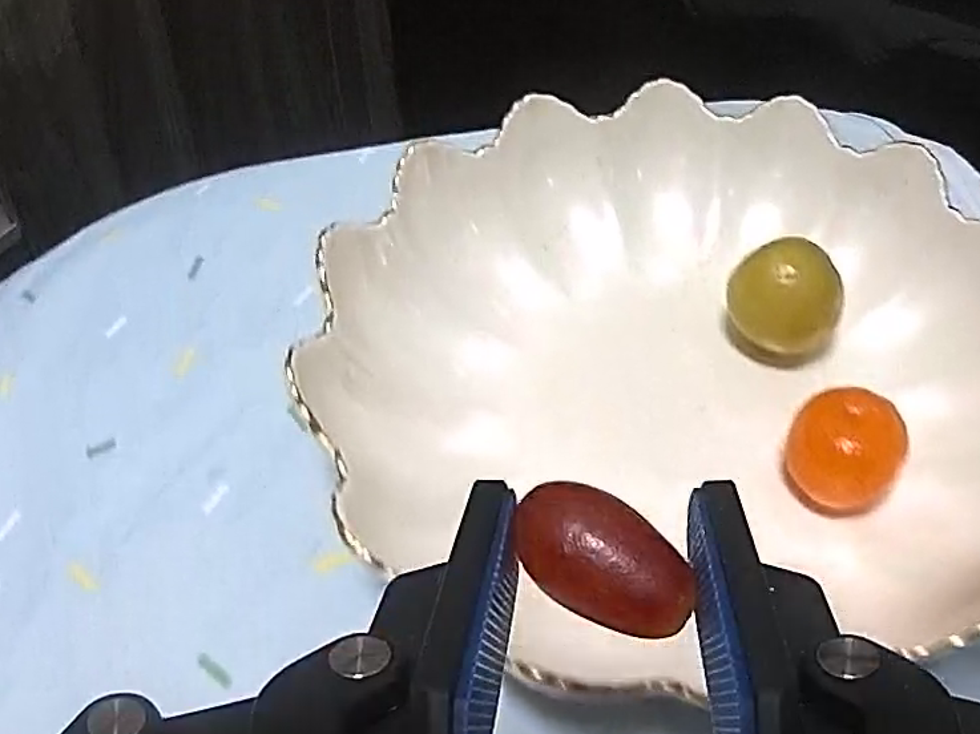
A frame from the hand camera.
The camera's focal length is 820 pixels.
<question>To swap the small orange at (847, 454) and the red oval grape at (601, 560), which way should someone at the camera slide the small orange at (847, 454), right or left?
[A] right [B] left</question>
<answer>[B] left</answer>
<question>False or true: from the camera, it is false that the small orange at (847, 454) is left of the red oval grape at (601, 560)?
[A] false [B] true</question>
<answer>[B] true</answer>
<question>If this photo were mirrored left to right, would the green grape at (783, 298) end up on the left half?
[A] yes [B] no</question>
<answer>[A] yes</answer>
